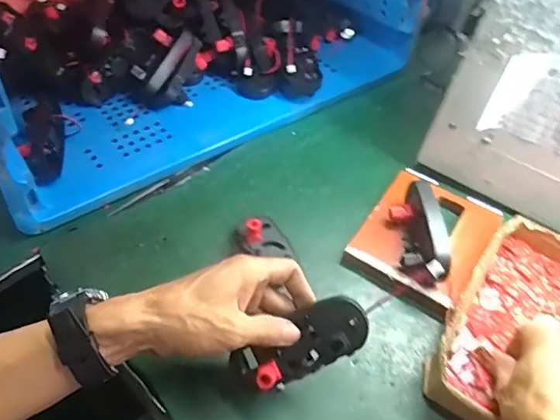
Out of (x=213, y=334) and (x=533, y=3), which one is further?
(x=533, y=3)

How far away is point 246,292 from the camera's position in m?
0.389

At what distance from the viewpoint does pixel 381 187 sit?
0.622m

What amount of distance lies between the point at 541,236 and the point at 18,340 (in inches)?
20.01

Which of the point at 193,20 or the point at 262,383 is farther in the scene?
the point at 193,20

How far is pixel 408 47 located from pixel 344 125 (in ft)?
0.539

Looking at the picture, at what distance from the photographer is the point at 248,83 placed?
688 millimetres

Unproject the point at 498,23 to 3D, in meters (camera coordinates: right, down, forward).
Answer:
(0.200, -0.172, 0.502)

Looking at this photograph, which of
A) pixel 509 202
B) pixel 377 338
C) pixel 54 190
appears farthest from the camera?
pixel 509 202

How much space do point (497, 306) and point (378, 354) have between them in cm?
13.2

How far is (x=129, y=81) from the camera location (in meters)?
0.676

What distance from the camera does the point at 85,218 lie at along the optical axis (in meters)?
0.550

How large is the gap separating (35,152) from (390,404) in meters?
0.439

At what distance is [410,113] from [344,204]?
0.673 ft

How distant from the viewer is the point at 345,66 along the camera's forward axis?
0.757 metres

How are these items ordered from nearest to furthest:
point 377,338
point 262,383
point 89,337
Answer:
point 89,337, point 262,383, point 377,338

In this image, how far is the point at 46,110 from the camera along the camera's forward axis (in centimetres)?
59.1

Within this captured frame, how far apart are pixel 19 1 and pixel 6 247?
0.358 meters

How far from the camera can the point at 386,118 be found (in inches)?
28.11

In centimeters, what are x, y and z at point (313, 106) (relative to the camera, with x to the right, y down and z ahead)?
(4.4, -14.0, 70.2)

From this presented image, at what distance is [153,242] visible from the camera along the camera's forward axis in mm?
538

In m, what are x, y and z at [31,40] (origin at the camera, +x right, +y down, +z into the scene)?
(-0.309, -0.212, 0.615)

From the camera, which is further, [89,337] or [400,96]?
[400,96]
